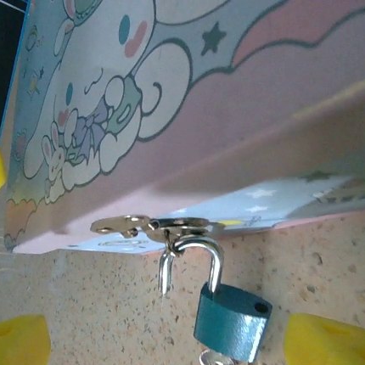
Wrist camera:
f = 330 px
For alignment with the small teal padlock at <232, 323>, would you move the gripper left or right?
right
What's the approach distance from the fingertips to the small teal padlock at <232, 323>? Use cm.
1.4 cm
